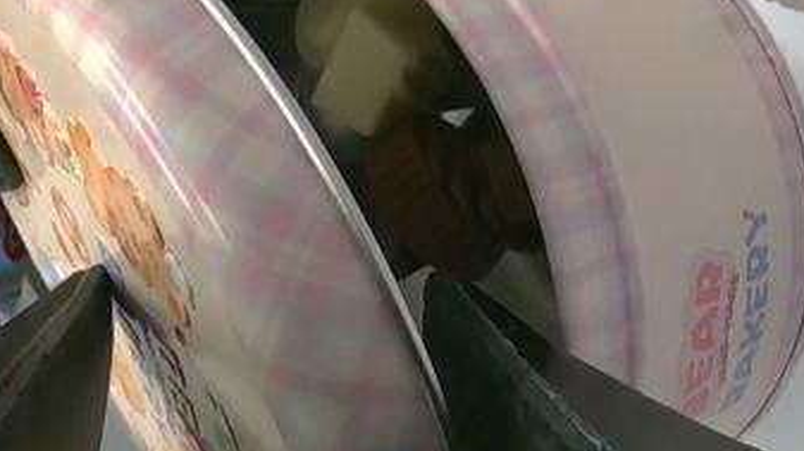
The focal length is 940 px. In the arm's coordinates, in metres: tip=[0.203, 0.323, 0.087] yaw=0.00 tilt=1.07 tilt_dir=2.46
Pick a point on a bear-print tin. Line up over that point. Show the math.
Bear-print tin: at (273, 382)
Where the gripper would land: (270, 294)
Offset right in the picture ≈ 0.043 m
Offset up in the picture ≈ 0.013 m (as if seen from straight overhead; perspective puts the point's pixel below the landing spot)
Picture right, in the arm's axes = (cos(yaw), sin(yaw)) = (cos(0.00), sin(0.00)) = (1.000, 0.000)
Picture up, in the arm's axes = (-sin(yaw), cos(yaw)) = (0.000, 1.000)
Move = offset right * picture right + offset up * picture up = 0.043 * (1.000, 0.000) + 0.013 * (0.000, 1.000) = (0.043, 0.013) m
New position = tip + move = (0.203, 0.323) + (0.043, 0.013) = (0.246, 0.336) m
Length of the move = sqrt(0.043^2 + 0.013^2) = 0.045 m
Lined up before moving (within 0.02 m)? 0.045 >= 0.02, so no
